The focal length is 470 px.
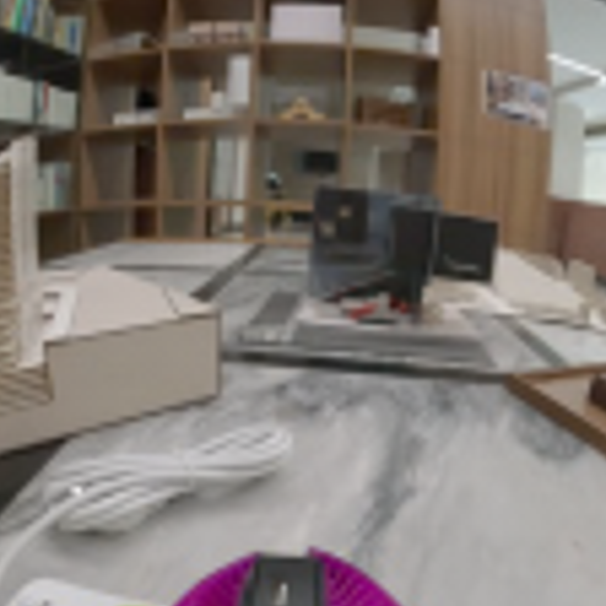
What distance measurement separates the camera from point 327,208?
2.666 ft

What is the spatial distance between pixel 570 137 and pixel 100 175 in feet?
22.291

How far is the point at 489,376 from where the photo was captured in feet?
1.848

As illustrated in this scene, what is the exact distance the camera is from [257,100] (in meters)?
2.632

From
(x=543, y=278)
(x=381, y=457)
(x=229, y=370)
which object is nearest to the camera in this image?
(x=381, y=457)

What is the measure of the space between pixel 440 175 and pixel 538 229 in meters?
0.695

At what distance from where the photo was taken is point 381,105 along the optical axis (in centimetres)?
297.5

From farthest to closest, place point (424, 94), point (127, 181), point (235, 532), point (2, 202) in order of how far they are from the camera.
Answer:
point (127, 181) → point (424, 94) → point (2, 202) → point (235, 532)

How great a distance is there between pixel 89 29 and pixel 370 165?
4522 millimetres

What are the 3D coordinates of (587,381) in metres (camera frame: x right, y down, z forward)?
(0.391, 0.092, 0.556)

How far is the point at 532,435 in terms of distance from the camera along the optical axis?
1.371 ft

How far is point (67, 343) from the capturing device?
1.134ft

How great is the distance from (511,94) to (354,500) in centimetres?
287.4

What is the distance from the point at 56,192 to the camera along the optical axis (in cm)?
251.5

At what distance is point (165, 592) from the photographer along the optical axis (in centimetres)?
21.2

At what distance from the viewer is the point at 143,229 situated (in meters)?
3.626

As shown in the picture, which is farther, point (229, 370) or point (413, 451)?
point (229, 370)

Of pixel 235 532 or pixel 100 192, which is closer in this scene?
pixel 235 532

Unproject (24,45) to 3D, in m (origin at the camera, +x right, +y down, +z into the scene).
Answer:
(-1.470, -1.500, 1.971)

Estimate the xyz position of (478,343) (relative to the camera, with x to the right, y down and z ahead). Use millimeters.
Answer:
(268, 55, 686)

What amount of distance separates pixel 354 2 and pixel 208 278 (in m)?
2.515

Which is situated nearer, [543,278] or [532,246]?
[543,278]

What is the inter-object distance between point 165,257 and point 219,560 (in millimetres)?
1215
